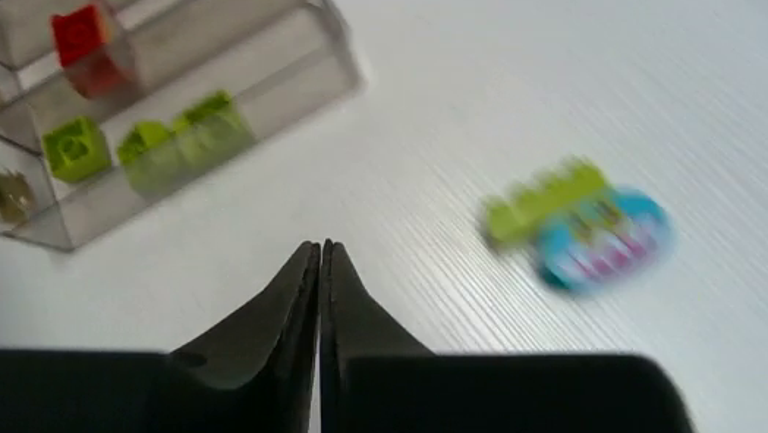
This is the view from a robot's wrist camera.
Input: Operator question: is the small lime green brick near [76, 147] to the gripper's left in this view?
Output: yes
Input: Teleop check — nudging the hand 330 mm forward, would it still be short of the small lime green brick near [76, 147]?
Output: no
